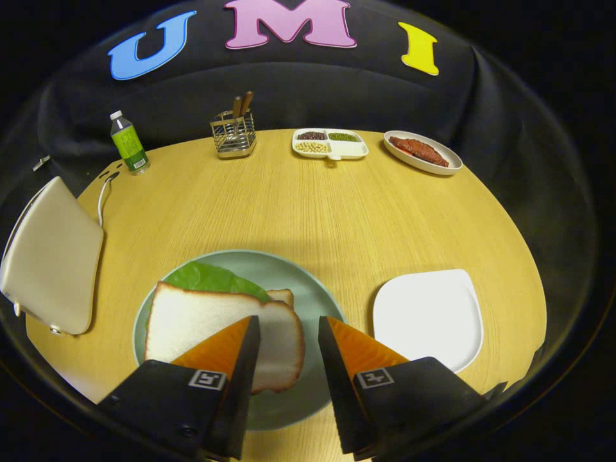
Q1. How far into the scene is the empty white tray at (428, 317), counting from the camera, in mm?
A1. 174 millimeters

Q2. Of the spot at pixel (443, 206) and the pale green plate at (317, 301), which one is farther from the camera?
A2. The spot at pixel (443, 206)

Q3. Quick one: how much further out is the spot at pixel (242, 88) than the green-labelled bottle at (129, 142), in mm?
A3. 107 millimeters

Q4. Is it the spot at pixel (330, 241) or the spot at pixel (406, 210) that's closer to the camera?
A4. The spot at pixel (330, 241)

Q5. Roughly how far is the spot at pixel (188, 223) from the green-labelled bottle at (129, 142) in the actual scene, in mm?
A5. 360 millimeters

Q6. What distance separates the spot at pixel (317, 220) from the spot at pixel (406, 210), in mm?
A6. 140 millimeters

